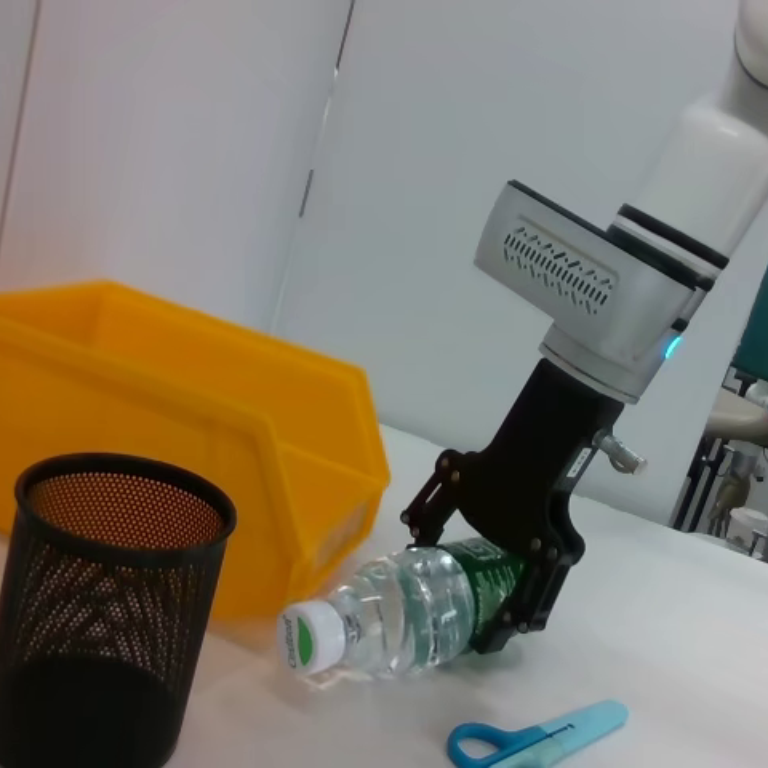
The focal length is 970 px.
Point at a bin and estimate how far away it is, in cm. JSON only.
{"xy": [181, 410], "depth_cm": 46.8}
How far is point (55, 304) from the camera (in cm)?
56.4
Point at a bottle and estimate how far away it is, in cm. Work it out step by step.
Pixel: (397, 612)
Opposite edges: (383, 558), (424, 669)
Span in the image = √((424 − 383)² + (669 − 558)²) = 118 px
Physical span ≈ 5.7 cm
Distance = focal length × physical span ÷ span in the image = 970 × 5.7 ÷ 118 = 46.9 cm
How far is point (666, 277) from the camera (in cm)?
44.6
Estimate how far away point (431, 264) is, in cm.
86.0
